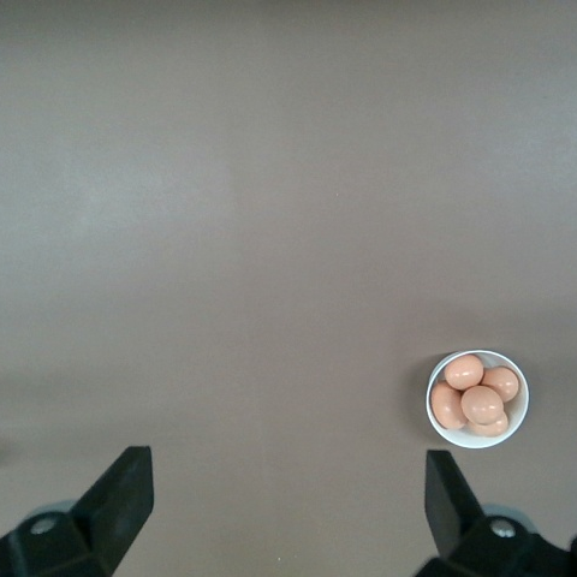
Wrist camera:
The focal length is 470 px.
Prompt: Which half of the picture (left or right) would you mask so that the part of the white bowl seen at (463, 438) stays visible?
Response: left

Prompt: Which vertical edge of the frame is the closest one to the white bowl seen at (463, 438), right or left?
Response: right

